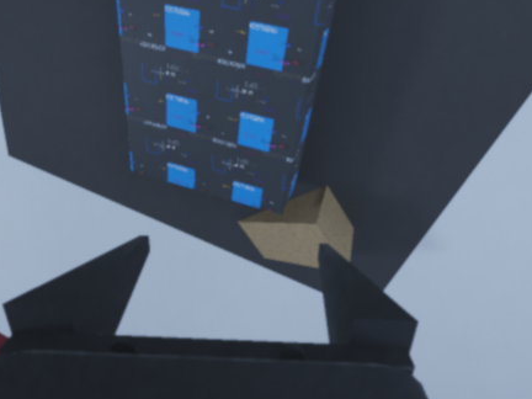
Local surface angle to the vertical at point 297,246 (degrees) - 60°
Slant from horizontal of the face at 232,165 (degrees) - 0°
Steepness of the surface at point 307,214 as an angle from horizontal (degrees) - 90°
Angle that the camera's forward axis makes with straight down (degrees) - 36°
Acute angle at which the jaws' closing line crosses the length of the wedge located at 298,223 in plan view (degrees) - 37°
